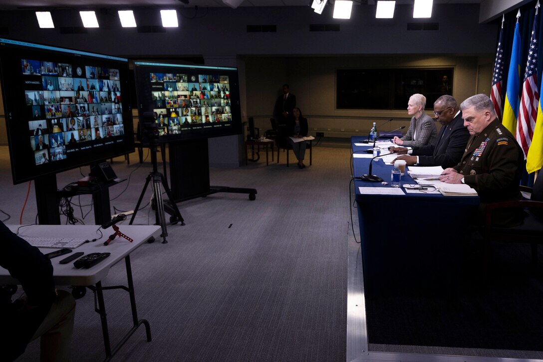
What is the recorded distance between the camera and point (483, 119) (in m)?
3.21

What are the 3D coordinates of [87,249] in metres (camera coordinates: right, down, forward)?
(-0.87, 0.32, 2.03)

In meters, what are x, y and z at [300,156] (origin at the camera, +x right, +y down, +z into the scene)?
(0.55, -0.46, 8.10)

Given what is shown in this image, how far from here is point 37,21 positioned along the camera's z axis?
809cm

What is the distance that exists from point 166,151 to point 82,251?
8.84 meters

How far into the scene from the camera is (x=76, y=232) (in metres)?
2.26

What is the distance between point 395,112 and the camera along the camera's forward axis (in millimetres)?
10383

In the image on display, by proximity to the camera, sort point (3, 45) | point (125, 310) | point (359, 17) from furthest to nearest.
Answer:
point (359, 17) > point (125, 310) > point (3, 45)

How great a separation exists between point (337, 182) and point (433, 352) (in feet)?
14.9

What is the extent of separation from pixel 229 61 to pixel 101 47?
97.2 inches

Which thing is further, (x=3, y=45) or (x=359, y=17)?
(x=359, y=17)

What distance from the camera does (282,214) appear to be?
5.07 meters

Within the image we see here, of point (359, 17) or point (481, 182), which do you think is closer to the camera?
point (481, 182)

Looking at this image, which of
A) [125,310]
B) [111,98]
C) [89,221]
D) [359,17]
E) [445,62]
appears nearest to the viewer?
[125,310]

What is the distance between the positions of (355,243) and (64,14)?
714 cm

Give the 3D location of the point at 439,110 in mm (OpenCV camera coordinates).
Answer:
(1655, -692, 4238)

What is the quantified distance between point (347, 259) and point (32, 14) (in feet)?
25.4

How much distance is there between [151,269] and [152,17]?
19.1 feet

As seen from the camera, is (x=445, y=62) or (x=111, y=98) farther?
(x=445, y=62)

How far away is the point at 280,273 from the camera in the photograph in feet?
11.2

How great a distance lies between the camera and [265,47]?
7.81 m

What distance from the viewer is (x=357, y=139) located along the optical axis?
5.96m

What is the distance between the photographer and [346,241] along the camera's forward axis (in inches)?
161
